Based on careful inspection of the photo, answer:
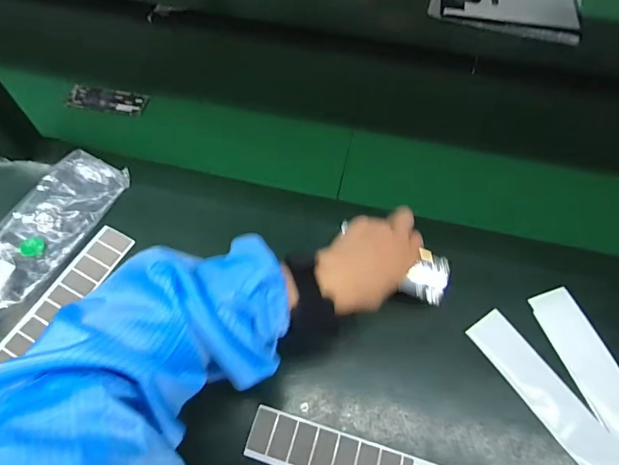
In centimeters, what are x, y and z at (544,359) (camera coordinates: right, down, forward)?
(25.8, 13.9, 44.2)

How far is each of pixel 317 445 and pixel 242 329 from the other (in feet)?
0.652

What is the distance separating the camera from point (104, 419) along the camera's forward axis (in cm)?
22.8

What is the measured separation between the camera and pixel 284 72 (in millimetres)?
743

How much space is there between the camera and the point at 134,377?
250mm

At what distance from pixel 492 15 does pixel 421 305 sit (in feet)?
1.988

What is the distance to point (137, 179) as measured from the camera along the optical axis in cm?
54.8

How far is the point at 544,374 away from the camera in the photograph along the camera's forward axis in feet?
1.447

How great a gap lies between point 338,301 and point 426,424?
0.647 ft

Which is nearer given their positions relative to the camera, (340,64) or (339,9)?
(340,64)

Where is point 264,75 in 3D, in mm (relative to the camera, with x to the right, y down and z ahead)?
(-82, -285, 741)

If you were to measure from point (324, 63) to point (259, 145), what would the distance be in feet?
0.608

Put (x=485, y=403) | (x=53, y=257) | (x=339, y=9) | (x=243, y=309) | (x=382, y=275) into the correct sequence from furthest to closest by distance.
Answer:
(x=339, y=9), (x=53, y=257), (x=485, y=403), (x=382, y=275), (x=243, y=309)

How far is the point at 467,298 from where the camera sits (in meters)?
0.517

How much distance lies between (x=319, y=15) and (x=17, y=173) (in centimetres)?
90.3

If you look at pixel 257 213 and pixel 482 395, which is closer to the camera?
pixel 482 395

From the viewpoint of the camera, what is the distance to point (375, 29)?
1.092m

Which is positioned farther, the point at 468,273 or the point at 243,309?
the point at 468,273

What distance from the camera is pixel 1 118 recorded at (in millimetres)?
514

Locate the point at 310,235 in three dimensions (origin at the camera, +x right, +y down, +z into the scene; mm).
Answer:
(2, 5, 548)

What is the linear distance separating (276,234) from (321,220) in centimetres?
6.4

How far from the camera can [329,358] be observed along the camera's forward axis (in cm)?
44.4

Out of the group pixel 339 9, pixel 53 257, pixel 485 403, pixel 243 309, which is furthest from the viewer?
pixel 339 9
